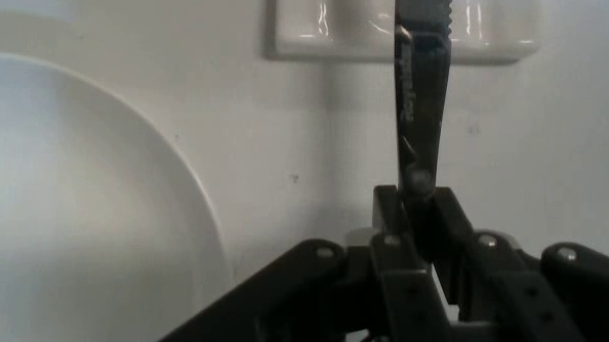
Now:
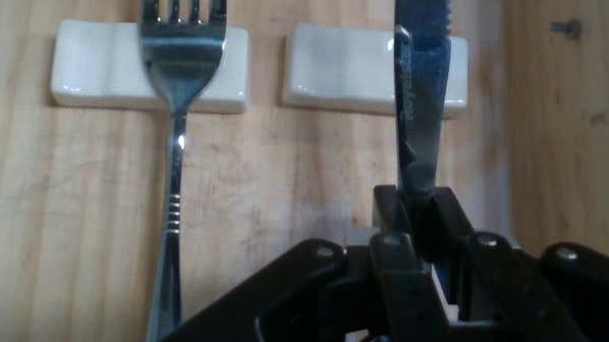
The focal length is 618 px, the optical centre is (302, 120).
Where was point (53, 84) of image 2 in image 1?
out of view
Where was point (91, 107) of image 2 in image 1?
out of view
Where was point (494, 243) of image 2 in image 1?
on the gripper
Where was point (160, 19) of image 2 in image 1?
out of view
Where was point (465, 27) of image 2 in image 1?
out of view
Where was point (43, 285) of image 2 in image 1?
out of view
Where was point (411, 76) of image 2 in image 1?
moved
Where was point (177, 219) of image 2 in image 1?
out of view
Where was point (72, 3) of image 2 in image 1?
out of view
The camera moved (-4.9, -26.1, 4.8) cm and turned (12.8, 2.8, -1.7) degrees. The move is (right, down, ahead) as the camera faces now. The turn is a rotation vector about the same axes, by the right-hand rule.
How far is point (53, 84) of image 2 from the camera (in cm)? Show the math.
Match in image 1: out of view, so can't triangulate
Estimated depth ≈ 24.0 cm
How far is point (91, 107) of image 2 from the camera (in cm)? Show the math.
Match in image 1: out of view, so can't triangulate
Estimated depth ≈ 25.2 cm
